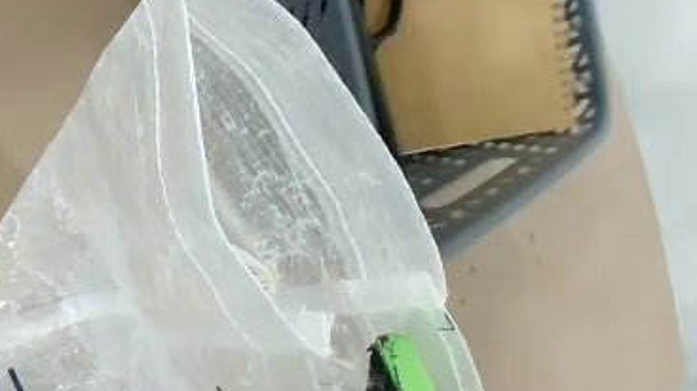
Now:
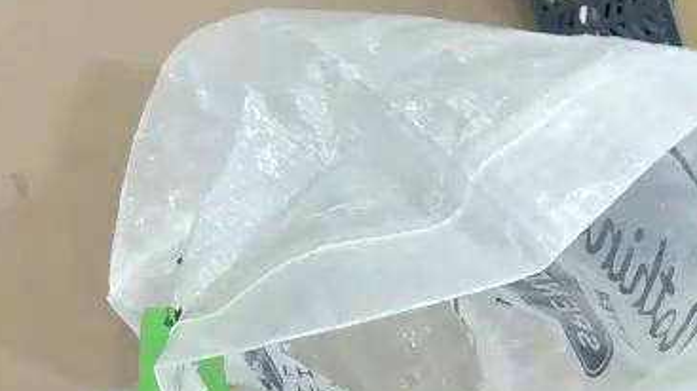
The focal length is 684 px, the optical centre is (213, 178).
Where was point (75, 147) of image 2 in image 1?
out of view
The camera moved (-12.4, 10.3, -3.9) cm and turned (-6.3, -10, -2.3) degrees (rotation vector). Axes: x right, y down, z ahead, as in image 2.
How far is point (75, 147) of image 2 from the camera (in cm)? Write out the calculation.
Match in image 1: out of view, so can't triangulate
Depth ~ 36.9 cm
